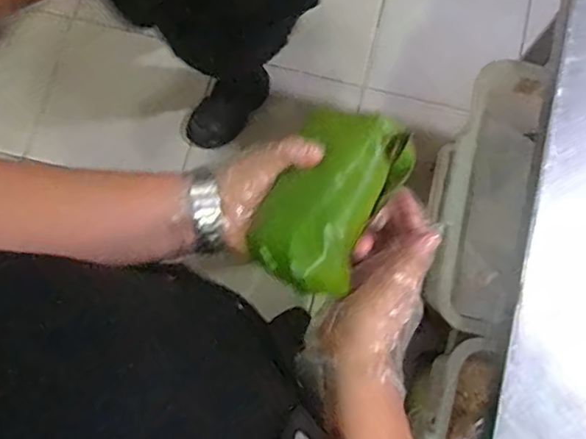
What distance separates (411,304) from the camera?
1.350ft

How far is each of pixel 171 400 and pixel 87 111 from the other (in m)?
1.461

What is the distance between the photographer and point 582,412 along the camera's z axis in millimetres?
538

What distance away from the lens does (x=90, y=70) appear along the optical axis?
1702mm

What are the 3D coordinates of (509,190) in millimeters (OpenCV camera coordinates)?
(327, -44, 811)

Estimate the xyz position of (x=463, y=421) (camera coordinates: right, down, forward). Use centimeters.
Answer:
(22.5, 26.6, 72.4)

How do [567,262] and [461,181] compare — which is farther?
[461,181]

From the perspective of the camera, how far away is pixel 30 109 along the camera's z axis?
5.682 feet

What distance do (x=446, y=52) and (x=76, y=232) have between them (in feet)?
5.085

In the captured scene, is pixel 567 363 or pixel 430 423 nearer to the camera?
pixel 567 363

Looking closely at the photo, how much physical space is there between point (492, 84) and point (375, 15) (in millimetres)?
834

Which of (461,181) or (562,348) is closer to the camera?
(562,348)

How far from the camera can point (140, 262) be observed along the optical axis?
0.428 meters

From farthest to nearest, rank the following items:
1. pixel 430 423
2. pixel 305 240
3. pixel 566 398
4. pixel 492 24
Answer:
pixel 492 24 > pixel 430 423 > pixel 566 398 > pixel 305 240

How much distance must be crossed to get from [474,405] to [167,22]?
0.862 metres

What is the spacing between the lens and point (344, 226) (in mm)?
405

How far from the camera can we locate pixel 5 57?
5.642 feet

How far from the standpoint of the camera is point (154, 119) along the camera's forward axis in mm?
1512

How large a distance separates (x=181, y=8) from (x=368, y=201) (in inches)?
31.44

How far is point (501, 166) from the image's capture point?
32.47 inches

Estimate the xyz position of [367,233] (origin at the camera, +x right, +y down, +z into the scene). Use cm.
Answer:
(5.9, 1.1, 43.4)

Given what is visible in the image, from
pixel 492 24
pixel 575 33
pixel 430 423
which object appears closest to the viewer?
pixel 575 33

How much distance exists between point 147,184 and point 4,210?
97mm
